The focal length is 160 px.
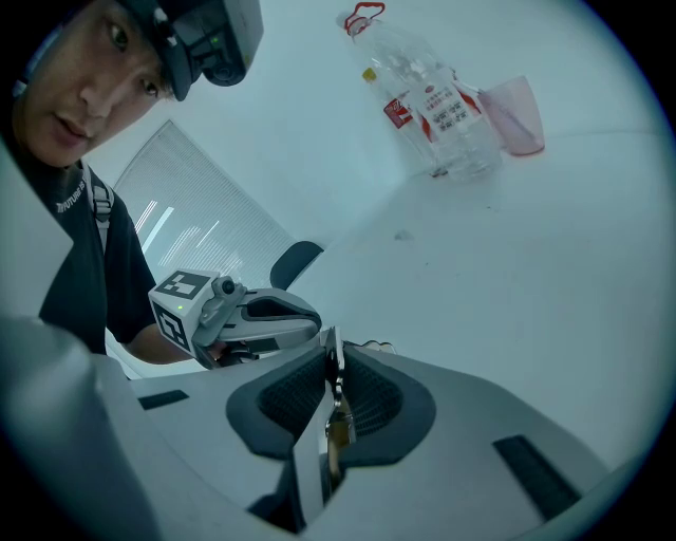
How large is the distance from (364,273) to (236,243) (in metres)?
1.212

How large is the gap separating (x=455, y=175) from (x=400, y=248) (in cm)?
18.5

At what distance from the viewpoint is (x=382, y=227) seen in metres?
0.287

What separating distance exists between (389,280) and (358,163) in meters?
0.433

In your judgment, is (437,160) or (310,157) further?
(310,157)

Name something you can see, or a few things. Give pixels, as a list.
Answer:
- clip [338, 399]

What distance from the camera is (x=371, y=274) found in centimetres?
20.7

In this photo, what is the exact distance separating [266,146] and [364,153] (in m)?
0.533

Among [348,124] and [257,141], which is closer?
[348,124]

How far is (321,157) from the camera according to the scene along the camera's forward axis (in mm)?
510

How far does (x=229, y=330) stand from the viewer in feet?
0.452

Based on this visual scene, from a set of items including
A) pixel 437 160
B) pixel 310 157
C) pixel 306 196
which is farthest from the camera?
pixel 306 196

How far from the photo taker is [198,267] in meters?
1.036

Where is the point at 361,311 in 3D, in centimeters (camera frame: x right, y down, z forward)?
(2.9, 4.6, 17.0)

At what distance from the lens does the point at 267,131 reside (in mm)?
529

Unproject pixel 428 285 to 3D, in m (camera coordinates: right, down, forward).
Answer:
(0.082, 0.015, 0.128)

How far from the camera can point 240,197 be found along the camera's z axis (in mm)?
1036

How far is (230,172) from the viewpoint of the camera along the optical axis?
962mm
